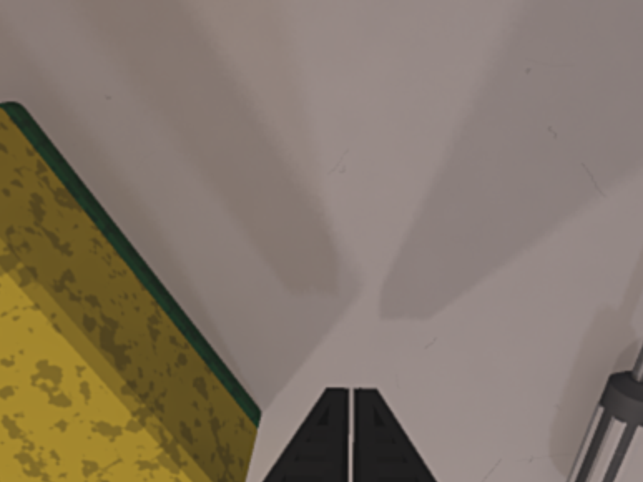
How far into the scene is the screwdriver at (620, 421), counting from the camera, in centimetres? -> The screwdriver at (620, 421) sits about 12.8 centimetres away.
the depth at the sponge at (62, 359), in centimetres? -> Estimated at 10.1 centimetres.
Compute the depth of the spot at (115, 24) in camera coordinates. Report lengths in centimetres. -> Approximately 11.1 centimetres.
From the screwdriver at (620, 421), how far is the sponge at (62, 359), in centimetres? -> It comes to 12.9 centimetres.
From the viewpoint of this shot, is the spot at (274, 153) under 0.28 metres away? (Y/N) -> Y
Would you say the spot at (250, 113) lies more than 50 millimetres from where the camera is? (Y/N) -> Y
